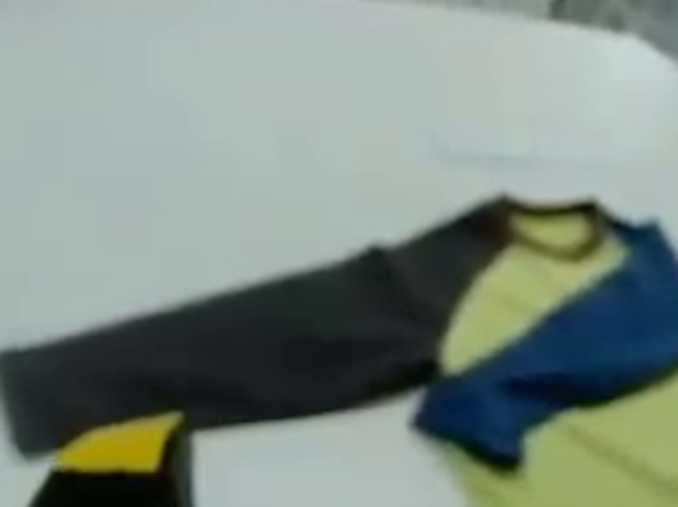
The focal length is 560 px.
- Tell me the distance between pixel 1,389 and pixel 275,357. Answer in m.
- 0.202m
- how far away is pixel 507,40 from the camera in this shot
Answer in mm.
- 984mm
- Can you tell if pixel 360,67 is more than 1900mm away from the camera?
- nope
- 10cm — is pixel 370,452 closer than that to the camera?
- nope
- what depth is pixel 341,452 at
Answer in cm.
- 34.2cm
